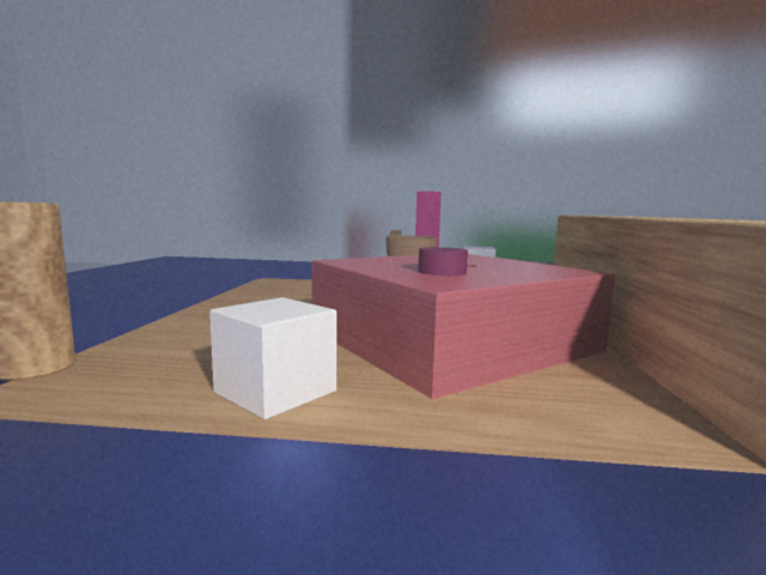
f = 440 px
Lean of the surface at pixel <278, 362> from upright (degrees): 0 degrees
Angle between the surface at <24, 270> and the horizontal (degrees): 90 degrees
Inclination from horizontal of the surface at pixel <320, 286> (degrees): 90 degrees
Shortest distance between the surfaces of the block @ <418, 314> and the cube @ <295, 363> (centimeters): 3cm
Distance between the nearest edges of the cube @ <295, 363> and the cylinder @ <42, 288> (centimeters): 8cm
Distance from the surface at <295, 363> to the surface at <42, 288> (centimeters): 12cm
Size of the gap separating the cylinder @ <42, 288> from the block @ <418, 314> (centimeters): 13cm
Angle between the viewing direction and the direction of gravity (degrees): 80 degrees
